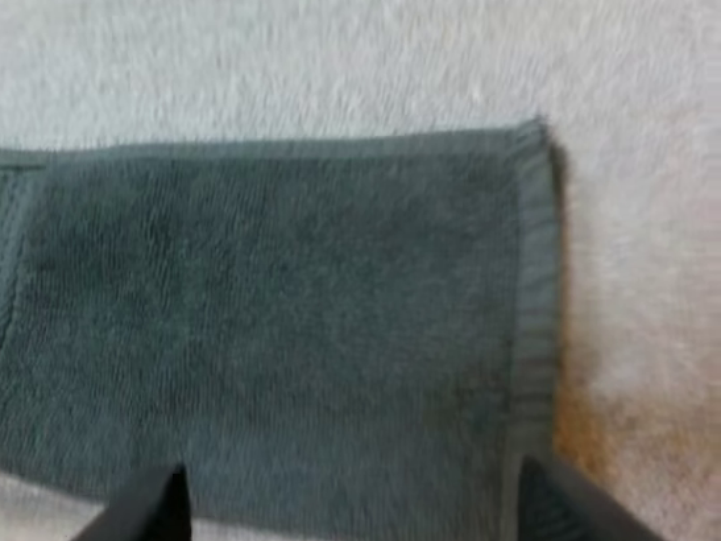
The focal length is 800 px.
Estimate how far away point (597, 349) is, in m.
0.268
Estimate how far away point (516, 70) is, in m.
0.285
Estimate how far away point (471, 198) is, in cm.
28.8
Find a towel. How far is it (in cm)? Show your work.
Location: (313, 322)
Edges: (218, 144), (218, 519)
Size in pixels = 519 - 144 = 375 px
Real size ~ 14.7 cm
Distance from the camera = focal length * real size / size in pixels = 800 * 14.7 / 375 = 31.4 cm
